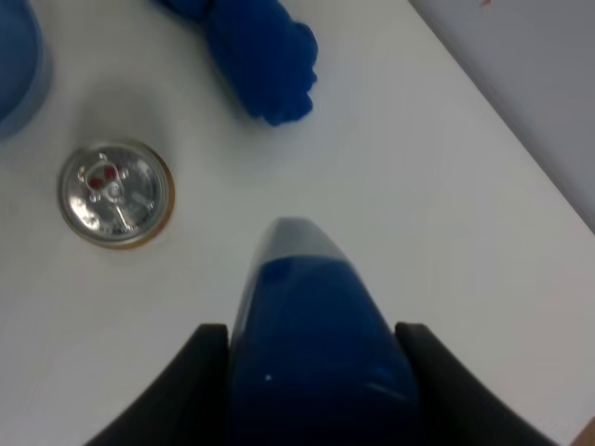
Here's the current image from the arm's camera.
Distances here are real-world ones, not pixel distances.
Operator: Please determine how far apart the point at [477, 429] and the point at [49, 190] are. Round it. Write numbers in words.
Robot: fifteen inches
Operator: The point at [66, 295] is how far from the camera? Round it. Write numbers in words.
Robot: fifteen inches
Operator: What depth does the camera see the point at [444, 378] at? Round it. Write numbers in words.
Robot: four inches
Operator: Estimate depth: the point at [205, 341]. Round it. Write numbers in words.
Robot: four inches
Operator: how far away is the point at [477, 429] from the camera in this shot
Round it. Write numbers in words.
Robot: three inches
Operator: How much distance lies between the point at [205, 341] and the point at [340, 402], point to point? Round it. Write numbers in words.
Robot: one inch
Operator: What is the true 3D distance from the point at [66, 295] to the point at [444, 378]? Round it. Write numbers in words.
Robot: fourteen inches
